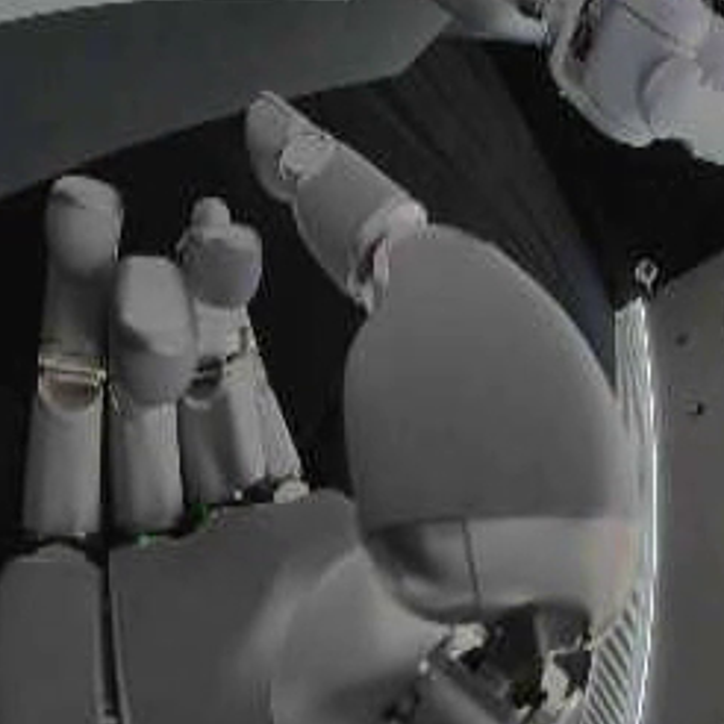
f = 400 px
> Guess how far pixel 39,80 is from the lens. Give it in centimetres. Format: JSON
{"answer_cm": 16.0}
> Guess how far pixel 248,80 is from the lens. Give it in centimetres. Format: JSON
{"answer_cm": 36.1}
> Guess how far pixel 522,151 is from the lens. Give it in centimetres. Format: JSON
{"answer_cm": 223.9}
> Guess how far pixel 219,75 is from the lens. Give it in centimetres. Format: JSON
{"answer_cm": 31.2}
